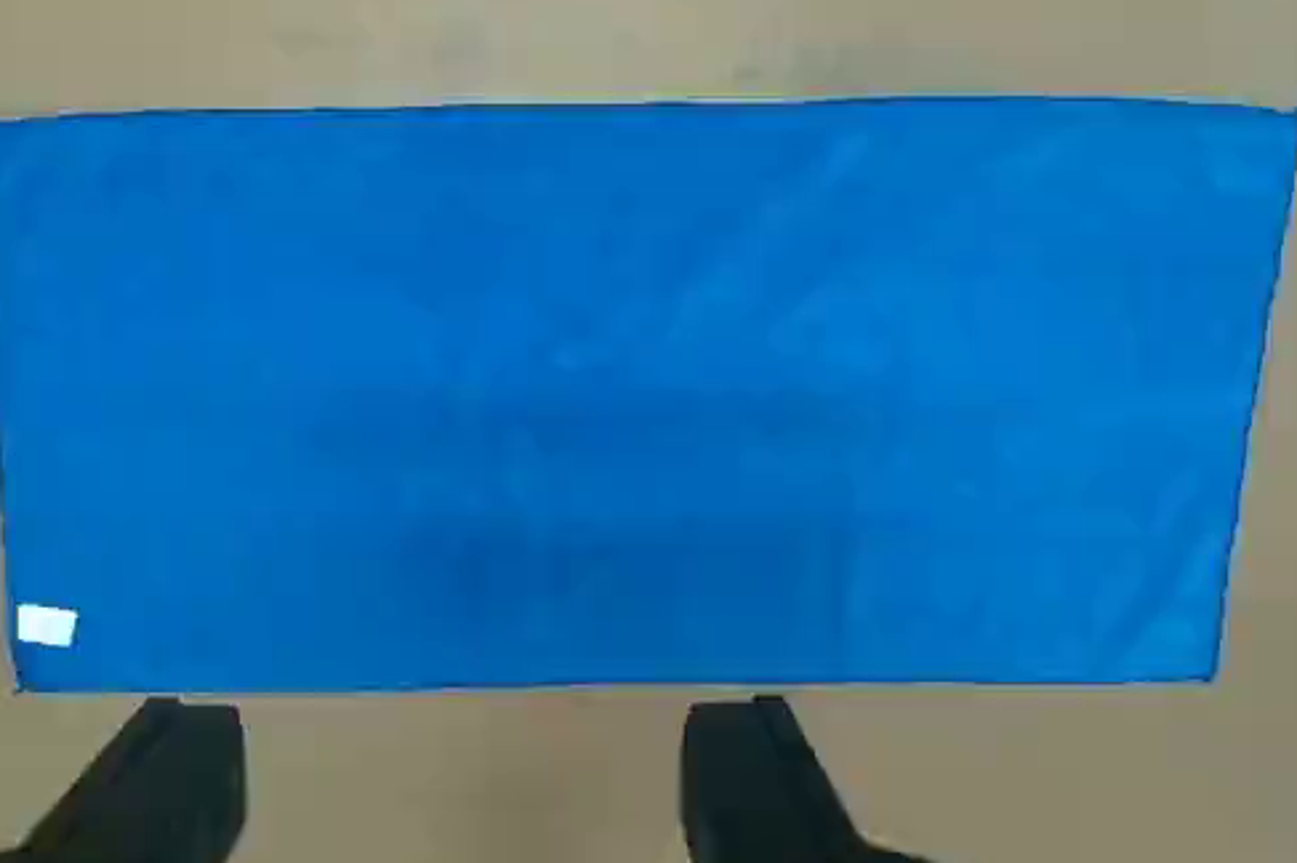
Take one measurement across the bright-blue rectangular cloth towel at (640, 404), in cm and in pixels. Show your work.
True span: about 33.9 cm
Edges: (637, 105), (644, 681)
Span in pixels = sqrt((644 - 637)^2 + (681 - 105)^2) = 576 px
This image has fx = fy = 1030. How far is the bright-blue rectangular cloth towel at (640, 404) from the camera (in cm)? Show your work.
Distance from the camera = focal length * true span / span in pixels = 1030 * 33.9 / 576 = 60.6 cm
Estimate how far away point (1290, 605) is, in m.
0.618
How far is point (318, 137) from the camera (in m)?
0.570
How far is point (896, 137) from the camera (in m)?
0.567
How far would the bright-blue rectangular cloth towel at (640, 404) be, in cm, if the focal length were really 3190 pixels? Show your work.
Distance from the camera = focal length * true span / span in pixels = 3190 * 33.9 / 576 = 187.7 cm
